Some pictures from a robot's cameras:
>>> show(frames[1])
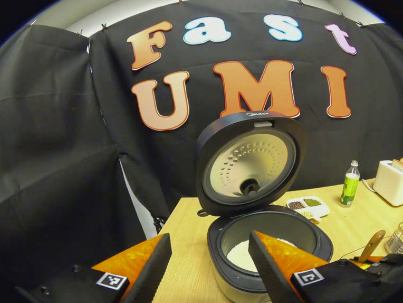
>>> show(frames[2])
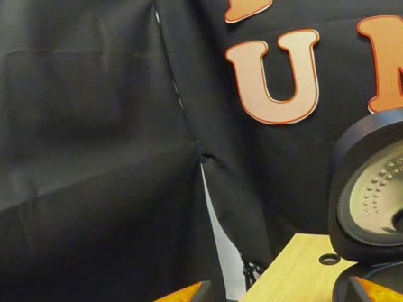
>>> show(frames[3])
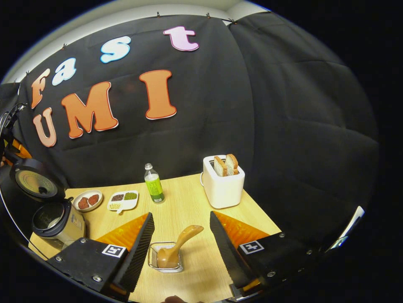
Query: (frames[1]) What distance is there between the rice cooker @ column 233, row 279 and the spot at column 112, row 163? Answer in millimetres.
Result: 904
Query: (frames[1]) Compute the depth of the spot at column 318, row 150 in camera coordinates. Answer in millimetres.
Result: 671
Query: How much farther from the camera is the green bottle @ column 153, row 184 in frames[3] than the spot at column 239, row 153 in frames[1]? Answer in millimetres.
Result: 208
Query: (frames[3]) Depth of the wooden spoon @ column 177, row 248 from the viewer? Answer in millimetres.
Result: 222
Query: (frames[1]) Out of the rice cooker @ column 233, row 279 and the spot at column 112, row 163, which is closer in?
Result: rice cooker @ column 233, row 279
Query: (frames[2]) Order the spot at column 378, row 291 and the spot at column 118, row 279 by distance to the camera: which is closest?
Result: spot at column 378, row 291
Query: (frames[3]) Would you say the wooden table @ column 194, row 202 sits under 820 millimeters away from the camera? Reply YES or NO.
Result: YES.
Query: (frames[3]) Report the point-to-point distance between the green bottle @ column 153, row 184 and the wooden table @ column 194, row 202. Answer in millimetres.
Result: 196
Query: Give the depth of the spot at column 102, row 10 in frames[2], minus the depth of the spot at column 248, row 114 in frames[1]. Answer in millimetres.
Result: 571
